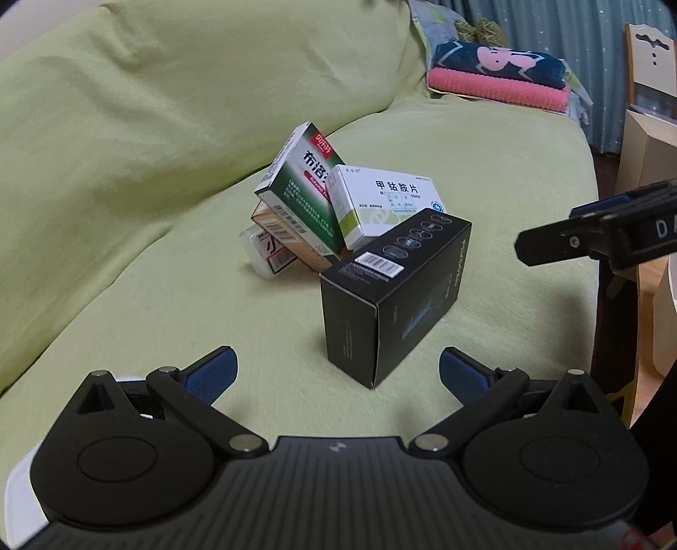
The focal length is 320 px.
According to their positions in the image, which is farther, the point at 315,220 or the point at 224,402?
the point at 315,220

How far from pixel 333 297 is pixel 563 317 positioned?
0.644ft

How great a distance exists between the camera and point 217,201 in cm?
52.7

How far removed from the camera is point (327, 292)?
18.5 cm

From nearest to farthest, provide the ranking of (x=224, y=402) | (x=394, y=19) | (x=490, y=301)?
(x=224, y=402), (x=490, y=301), (x=394, y=19)

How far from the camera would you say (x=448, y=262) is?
215 mm

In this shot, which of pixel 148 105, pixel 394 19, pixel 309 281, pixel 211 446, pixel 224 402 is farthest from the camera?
pixel 394 19

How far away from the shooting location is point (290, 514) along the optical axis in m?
0.04

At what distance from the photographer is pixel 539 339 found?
8.30 inches

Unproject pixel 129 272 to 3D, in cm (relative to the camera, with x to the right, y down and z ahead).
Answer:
(-31.4, -0.8, 39.7)

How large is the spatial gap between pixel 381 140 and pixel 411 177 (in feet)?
1.11

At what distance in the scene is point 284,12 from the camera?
1.588 feet

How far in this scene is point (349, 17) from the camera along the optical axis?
24.24 inches

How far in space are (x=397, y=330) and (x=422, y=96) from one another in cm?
105.9

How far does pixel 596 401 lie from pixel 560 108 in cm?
106.9

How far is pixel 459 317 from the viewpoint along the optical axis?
9.69 inches

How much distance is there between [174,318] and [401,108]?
78.3 cm

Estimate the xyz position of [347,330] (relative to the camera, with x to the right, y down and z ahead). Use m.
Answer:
(0.004, 0.032, 0.191)

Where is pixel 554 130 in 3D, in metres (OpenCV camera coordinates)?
(0.494, -0.341, 0.553)

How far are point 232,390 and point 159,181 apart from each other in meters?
0.38

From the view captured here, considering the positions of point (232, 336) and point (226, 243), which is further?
point (226, 243)

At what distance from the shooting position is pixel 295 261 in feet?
1.12

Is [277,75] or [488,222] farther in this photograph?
[277,75]
